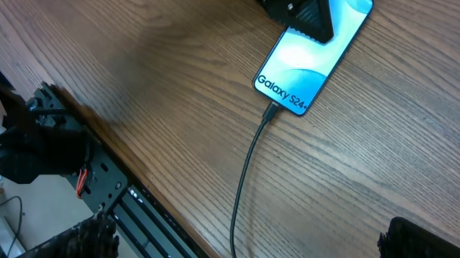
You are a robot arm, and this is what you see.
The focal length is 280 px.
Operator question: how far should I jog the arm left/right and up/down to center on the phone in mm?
Right by 56 millimetres; up by 8 millimetres
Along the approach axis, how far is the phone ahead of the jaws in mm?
About 262 millimetres
